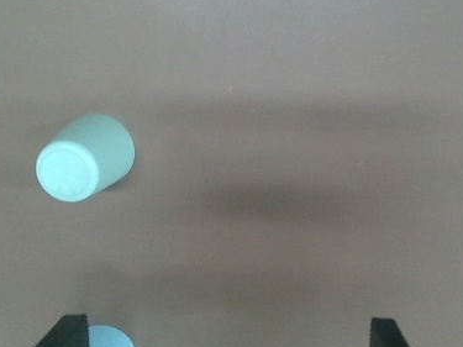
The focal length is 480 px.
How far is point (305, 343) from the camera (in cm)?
55.6
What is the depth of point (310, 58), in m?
0.470
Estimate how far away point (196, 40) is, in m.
0.466
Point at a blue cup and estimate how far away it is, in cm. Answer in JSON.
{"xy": [91, 153], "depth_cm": 41.8}
